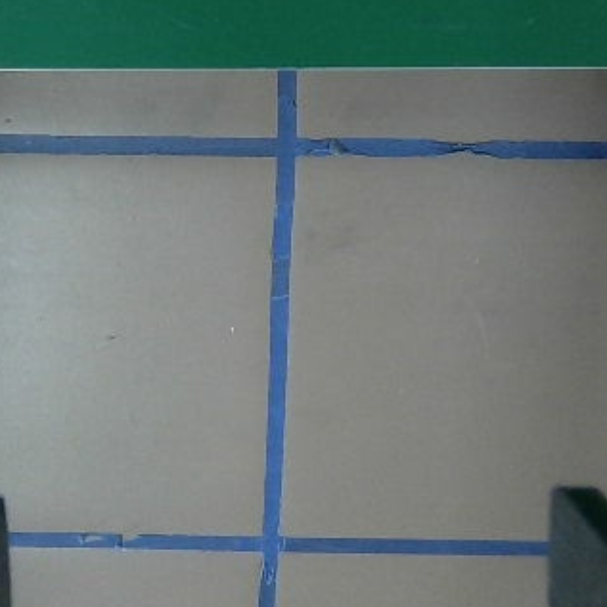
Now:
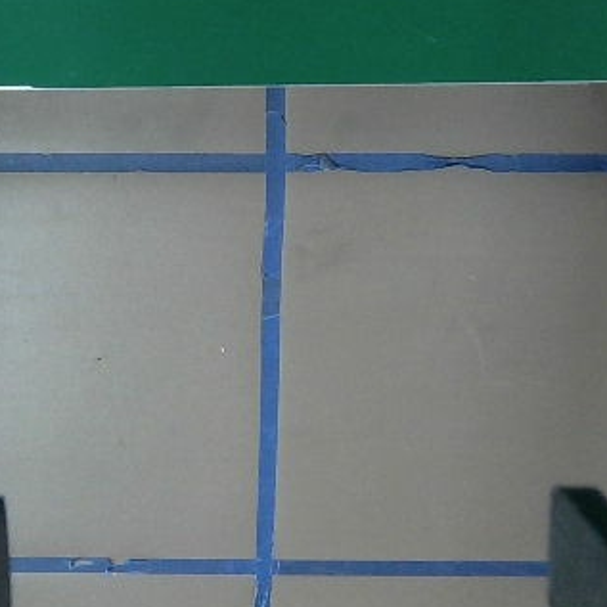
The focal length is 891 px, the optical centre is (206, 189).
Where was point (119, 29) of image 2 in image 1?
[139, 12]
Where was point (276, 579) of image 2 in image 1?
[282, 556]
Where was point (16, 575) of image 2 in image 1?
[27, 552]
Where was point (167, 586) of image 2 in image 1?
[175, 562]
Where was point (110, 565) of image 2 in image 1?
[120, 541]
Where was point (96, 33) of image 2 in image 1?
[116, 15]
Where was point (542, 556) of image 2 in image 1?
[543, 536]
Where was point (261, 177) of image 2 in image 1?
[272, 161]
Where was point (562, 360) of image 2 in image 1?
[563, 344]
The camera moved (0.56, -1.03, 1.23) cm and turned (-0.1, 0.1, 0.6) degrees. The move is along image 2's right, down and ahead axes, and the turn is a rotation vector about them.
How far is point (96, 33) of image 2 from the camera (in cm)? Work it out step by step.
Match in image 1: (116, 15)
Lens distortion: small
With the camera's turn undone = (116, 15) rotated by (0.1, -0.1, -0.6) degrees = (113, 14)
Parallax in y = 14 - 33 = -19 px
Pixels from centre = 14 - 189 = -175 px
Depth = (focal length × move down - pixels from centre × move ahead) / parallax = (891 × (-1.03) - (-175) × 1.23) / (-19) = (-917.73 - (-215.25)) / (-19) = -702.48 / (-19) = 37.0 cm
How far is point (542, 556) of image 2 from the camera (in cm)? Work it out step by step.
Match in image 1: (543, 536)
Lens distortion: small
With the camera's turn undone = (543, 536) rotated by (0.1, -0.1, -0.6) degrees = (545, 530)
Parallax in y = 530 - 556 = -26 px
Pixels from centre = 530 - 189 = 341 px
Depth = (focal length × move down - pixels from centre × move ahead) / parallax = (891 × (-1.03) - 341 × 1.23) / (-26) = (-917.73 - 419.43) / (-26) = -1337.16 / (-26) = 51.4 cm
